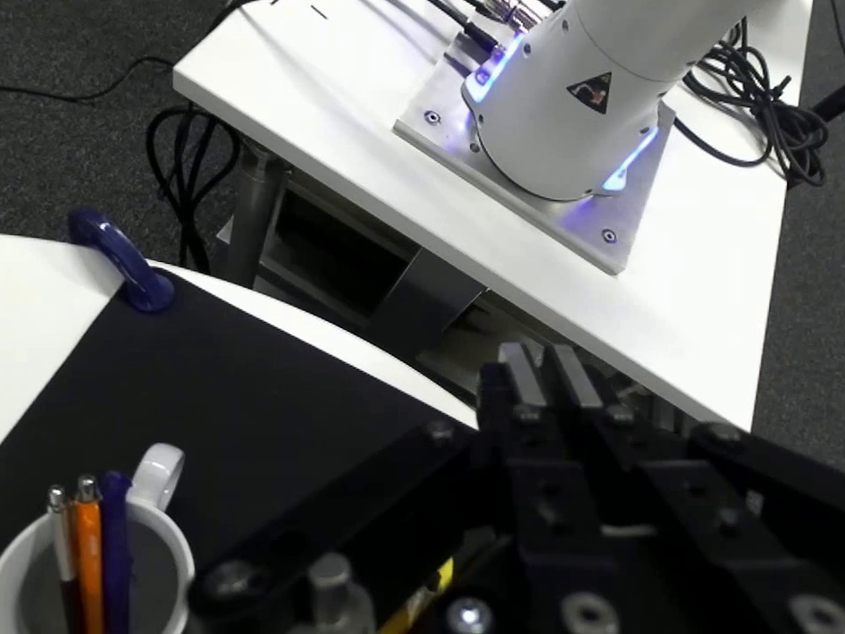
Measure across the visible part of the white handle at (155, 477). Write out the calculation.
Real span ≈ 3.3 cm
Opposite edges: (146, 504), (168, 444)
Span in the image = √((168 − 146)² + (504 − 444)²) = 64 px
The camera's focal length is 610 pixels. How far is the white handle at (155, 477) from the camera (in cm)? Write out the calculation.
Distance = focal length × real span ÷ span in the image = 610 × 3.3 ÷ 64 = 31.5 cm
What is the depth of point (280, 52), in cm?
54.3
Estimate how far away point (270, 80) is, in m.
0.53
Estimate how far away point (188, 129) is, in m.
0.87
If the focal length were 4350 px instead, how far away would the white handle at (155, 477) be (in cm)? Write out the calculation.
Distance = focal length × real span ÷ span in the image = 4350 × 3.3 ÷ 64 = 224.3 cm
